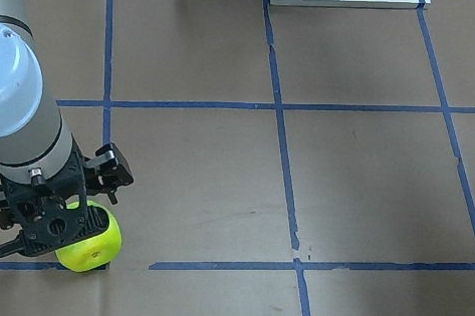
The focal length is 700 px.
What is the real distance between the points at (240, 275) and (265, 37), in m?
0.378
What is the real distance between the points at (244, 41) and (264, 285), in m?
0.380
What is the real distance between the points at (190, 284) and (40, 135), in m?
0.347
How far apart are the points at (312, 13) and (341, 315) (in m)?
0.476
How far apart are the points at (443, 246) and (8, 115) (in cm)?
61.6
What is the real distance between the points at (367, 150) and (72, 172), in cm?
47.9
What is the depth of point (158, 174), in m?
0.920
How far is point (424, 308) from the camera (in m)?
0.844
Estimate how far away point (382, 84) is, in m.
1.009
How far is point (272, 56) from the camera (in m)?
1.026
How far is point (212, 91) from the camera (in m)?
0.991
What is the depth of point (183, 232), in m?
0.878
